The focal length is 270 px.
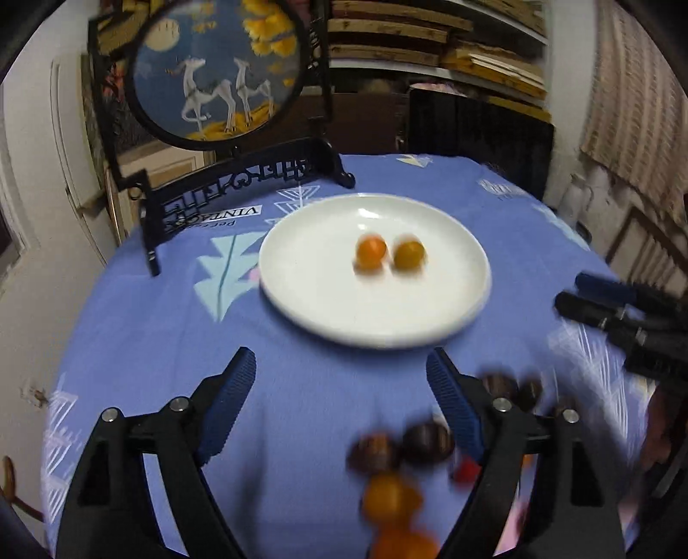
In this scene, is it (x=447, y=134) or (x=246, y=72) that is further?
(x=447, y=134)

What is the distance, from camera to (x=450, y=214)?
410 mm

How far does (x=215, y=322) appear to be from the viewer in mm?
252

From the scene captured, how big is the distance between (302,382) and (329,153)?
0.426 meters

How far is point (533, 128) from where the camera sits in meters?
0.995

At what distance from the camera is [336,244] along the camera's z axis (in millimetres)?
339

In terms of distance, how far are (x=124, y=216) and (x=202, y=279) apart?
1213mm

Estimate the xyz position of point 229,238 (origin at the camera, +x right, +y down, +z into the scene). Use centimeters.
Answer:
(-16.5, -6.8, 36.6)

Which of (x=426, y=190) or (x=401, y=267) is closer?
(x=401, y=267)

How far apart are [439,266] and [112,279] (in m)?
0.482

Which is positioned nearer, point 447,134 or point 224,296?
point 224,296

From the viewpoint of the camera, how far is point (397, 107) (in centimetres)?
100.7

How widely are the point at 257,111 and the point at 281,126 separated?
0.793m

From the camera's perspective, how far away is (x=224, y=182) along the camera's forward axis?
39.5 cm

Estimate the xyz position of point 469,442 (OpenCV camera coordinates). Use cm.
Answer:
(4.1, 5.1, 6.5)

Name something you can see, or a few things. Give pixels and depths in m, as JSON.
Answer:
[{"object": "white plate", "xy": [301, 275], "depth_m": 0.292}]

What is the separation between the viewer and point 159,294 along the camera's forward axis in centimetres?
28.2

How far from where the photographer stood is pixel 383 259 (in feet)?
0.962
